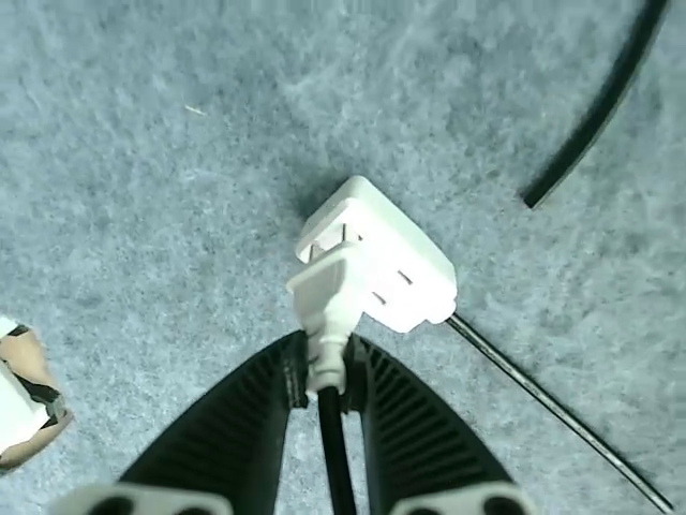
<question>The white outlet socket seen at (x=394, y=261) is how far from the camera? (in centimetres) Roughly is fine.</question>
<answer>15</answer>
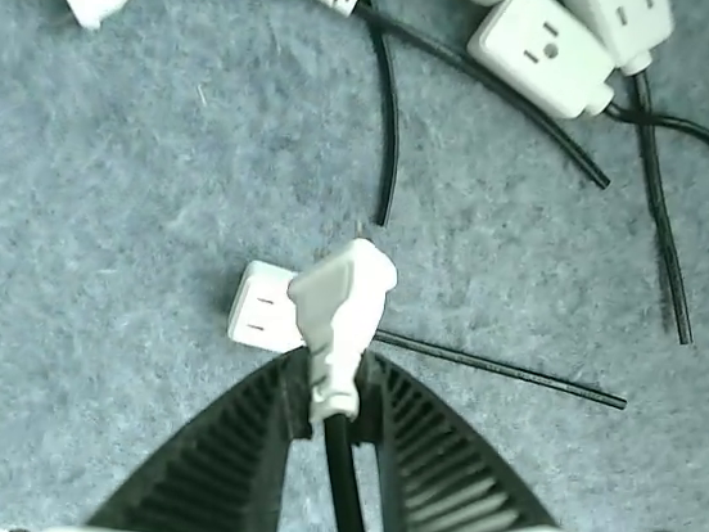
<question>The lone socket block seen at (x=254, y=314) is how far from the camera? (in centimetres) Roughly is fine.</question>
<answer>22</answer>
